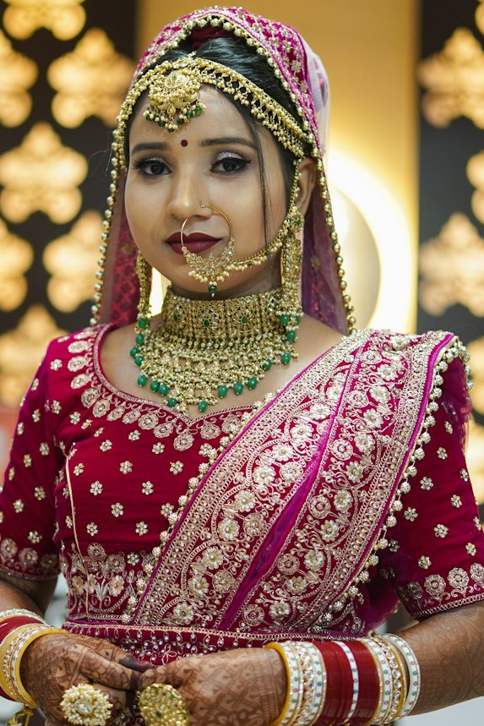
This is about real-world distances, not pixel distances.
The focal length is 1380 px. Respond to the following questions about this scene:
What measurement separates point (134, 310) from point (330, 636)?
41 centimetres

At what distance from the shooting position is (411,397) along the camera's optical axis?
1.26m

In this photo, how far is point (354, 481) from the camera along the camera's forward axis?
48.2 inches

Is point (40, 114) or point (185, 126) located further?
point (40, 114)

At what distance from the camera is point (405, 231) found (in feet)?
15.9

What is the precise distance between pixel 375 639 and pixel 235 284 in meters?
0.35

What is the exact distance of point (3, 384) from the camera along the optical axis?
15.8ft

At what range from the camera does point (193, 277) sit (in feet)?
4.13

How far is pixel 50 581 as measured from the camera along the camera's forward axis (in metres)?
1.42

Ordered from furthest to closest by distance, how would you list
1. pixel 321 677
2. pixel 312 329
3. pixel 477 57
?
pixel 477 57 > pixel 312 329 > pixel 321 677

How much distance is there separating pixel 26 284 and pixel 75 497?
3614mm

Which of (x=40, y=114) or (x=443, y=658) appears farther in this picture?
(x=40, y=114)

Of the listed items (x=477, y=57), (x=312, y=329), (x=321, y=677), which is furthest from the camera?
(x=477, y=57)

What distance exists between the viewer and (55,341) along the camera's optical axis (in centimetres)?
144

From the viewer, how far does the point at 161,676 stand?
1.13m

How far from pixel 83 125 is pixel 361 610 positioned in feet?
12.3

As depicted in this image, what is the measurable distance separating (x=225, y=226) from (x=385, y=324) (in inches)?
138

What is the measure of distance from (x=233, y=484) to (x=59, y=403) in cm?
22

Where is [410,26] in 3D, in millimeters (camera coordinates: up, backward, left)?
(1177, -4885, -590)

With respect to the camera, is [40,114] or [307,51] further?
[40,114]

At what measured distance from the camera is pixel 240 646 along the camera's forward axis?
1202 millimetres

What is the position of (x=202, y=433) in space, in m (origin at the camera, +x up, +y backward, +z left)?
(-0.06, -1.26, 0.04)

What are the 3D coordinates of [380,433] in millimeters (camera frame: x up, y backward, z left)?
(-63, -1241, -123)
